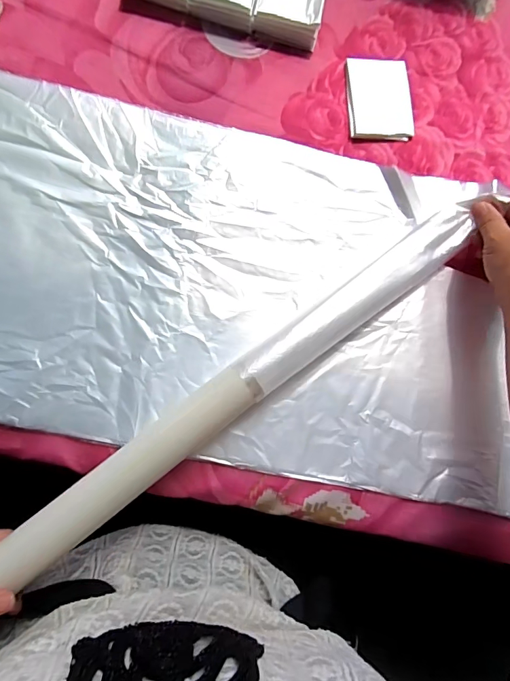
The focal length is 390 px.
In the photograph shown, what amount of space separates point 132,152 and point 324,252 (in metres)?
0.203

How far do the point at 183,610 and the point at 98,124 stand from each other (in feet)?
1.348

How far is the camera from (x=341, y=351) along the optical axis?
368 mm

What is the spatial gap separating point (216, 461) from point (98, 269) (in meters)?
0.203

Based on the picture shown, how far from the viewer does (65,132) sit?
359mm

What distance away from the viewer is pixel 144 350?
13.80 inches

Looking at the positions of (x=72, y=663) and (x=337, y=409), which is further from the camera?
(x=337, y=409)

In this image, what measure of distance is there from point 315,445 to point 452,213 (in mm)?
251

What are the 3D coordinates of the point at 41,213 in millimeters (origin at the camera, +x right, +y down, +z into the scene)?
(-192, -115, 352)

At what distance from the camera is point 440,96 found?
0.401 m

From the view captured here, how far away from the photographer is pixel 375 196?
1.250 feet

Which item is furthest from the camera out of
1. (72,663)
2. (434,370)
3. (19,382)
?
(434,370)

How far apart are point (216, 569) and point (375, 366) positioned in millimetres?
236

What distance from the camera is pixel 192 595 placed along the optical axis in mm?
284

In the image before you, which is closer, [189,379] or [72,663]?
[72,663]

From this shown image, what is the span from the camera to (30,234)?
1.146 ft

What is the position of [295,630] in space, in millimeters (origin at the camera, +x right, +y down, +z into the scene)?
(30, 213, 288)

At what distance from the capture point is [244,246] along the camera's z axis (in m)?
0.368

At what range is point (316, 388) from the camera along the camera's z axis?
0.363 metres

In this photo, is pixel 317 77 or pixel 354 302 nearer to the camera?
pixel 354 302

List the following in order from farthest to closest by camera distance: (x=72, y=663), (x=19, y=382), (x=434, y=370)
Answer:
(x=434, y=370) > (x=19, y=382) > (x=72, y=663)

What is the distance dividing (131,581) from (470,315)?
390 millimetres

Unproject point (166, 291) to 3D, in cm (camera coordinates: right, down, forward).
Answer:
(-8.2, -4.5, 35.8)
